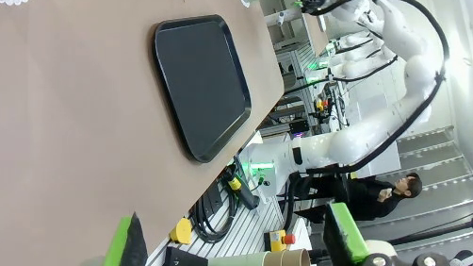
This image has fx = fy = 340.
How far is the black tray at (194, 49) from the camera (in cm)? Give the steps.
Actual span ≈ 26.3 cm
Opposite edges: (184, 18), (224, 144)
Apparent span = √((224 − 184)² + (144 − 18)²) = 132 px
Depth = focal length × actual span / apparent span = 340 × 26.3 / 132 = 67.7 cm
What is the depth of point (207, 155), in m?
0.621
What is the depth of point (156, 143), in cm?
50.5
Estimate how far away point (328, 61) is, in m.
2.791
